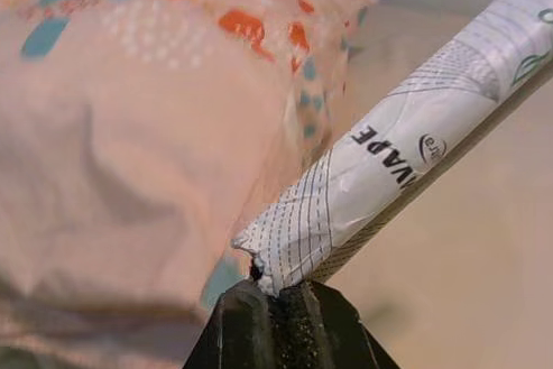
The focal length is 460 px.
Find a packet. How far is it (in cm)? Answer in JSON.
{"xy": [405, 156], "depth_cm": 8.6}
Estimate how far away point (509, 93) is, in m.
0.090
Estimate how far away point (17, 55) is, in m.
0.268
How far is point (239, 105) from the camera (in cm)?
25.3
